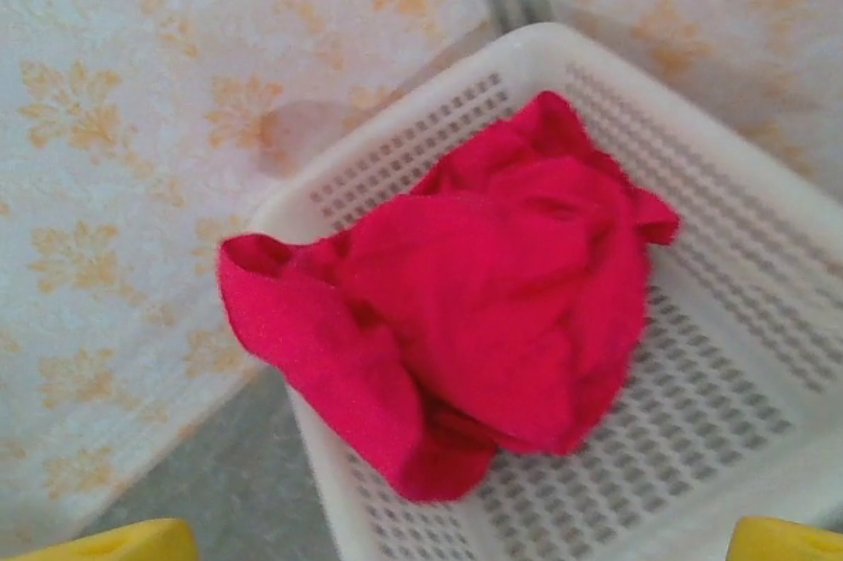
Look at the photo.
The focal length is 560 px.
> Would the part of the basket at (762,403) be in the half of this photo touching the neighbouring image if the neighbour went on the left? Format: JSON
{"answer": "no"}
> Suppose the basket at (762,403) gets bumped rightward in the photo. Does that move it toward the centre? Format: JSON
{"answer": "no"}
